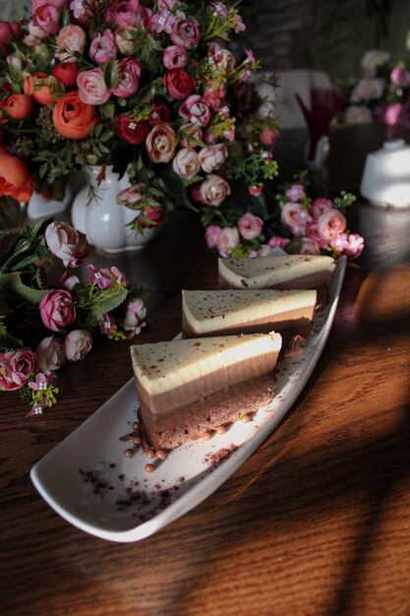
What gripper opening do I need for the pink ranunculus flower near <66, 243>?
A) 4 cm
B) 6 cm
A)
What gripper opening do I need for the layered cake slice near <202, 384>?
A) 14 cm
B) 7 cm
B)
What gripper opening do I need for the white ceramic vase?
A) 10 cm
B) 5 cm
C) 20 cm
A)
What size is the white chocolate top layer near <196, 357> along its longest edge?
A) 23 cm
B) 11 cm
B)
